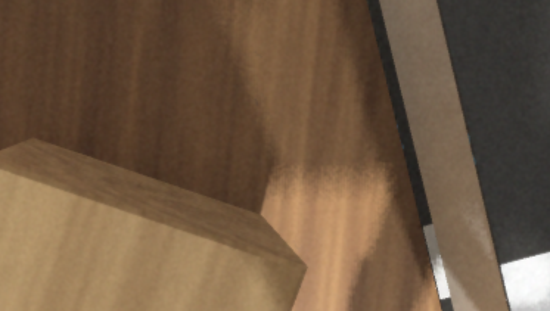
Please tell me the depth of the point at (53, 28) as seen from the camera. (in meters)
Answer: 0.146
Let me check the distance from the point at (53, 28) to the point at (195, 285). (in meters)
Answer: 0.065
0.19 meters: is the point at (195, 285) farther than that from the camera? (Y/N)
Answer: N
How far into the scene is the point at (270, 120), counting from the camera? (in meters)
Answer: 0.154
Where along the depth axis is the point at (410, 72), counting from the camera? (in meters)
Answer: 0.148
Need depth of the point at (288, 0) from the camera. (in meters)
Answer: 0.152
